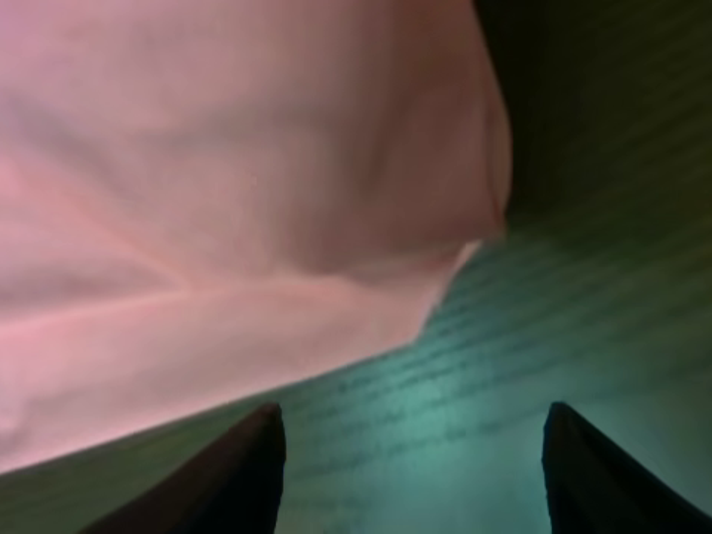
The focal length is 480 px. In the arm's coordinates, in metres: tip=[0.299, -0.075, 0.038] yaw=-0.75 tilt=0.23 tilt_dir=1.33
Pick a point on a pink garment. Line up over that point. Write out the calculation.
Pink garment: pixel (226, 157)
Spot straight below the gripper: (434, 343)
Offset right in the image: about -0.058 m
Offset up in the image: about 0.054 m
Image right, in the arm's axes = (cos(yaw), sin(yaw)) = (cos(-0.75), sin(-0.75)) = (0.732, -0.682)
Image up, in the arm's axes = (-sin(yaw), cos(yaw)) = (0.682, 0.732)
Move = offset right * image right + offset up * image up = -0.058 * (0.732, -0.682) + 0.054 * (0.682, 0.732) = (-0.006, 0.079) m
New position = tip + move = (0.299, -0.075) + (-0.006, 0.079) = (0.293, 0.004) m
Distance to move = sqrt((-0.006)^2 + 0.079^2) = 0.079 m
Lined up before the move (within 0.02 m)? 0.079 >= 0.02, so no
